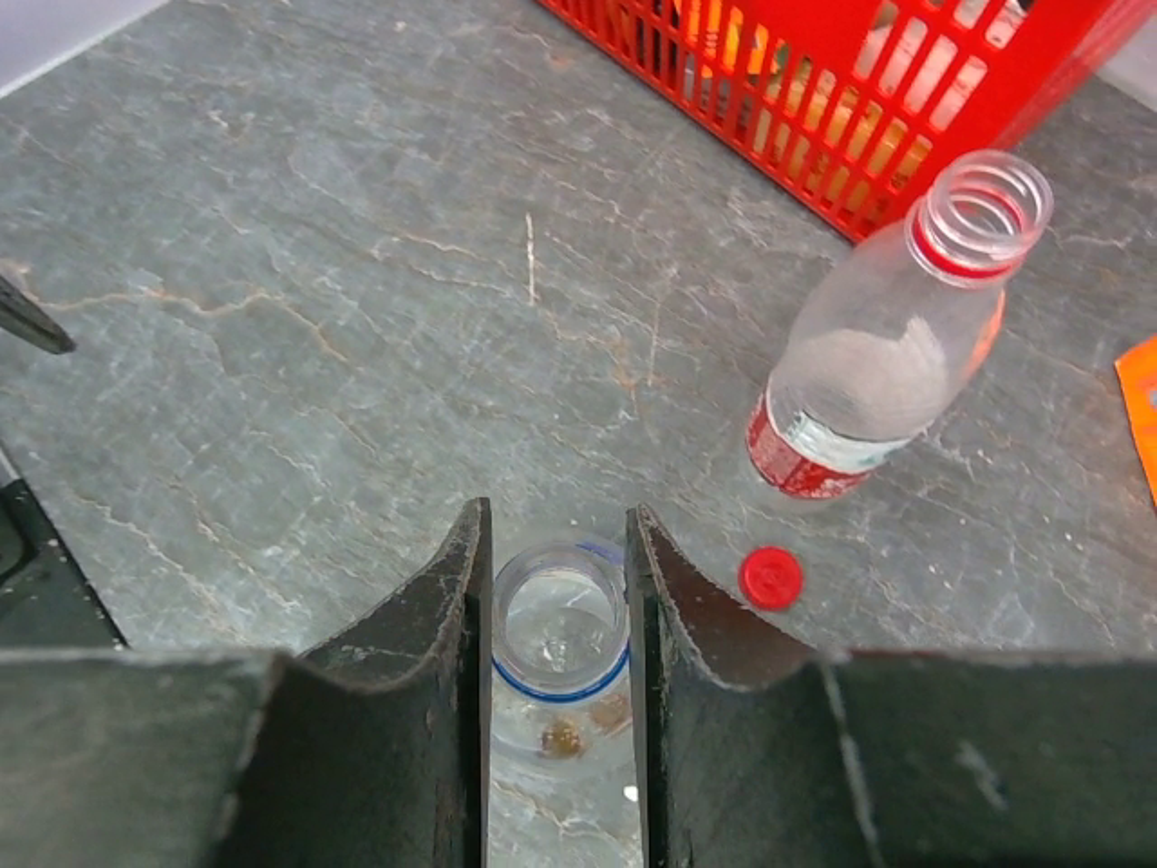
Please state where the nearly plain bottle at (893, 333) is relative to the camera as three numbers (x, y, z) in cm, using axes x right, y down, z forward.
Answer: [9.9, -3.2, 21.9]
